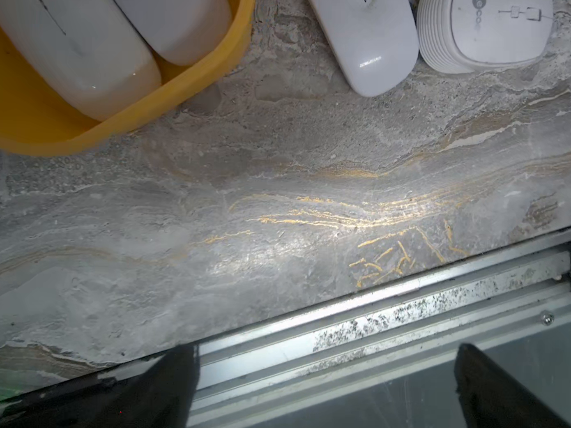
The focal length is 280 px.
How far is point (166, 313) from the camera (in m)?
0.23
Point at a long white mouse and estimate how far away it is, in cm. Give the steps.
Pixel: (360, 1)
Endpoints: (327, 38), (408, 0)
Size in pixels = √((408 - 327)² + (38 - 0)²) = 89 px
True size ≈ 5.6 cm
Depth = focal length × true size / size in pixels = 280 × 5.6 / 89 = 17.6 cm
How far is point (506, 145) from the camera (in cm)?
22.8
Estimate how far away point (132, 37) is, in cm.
16.4
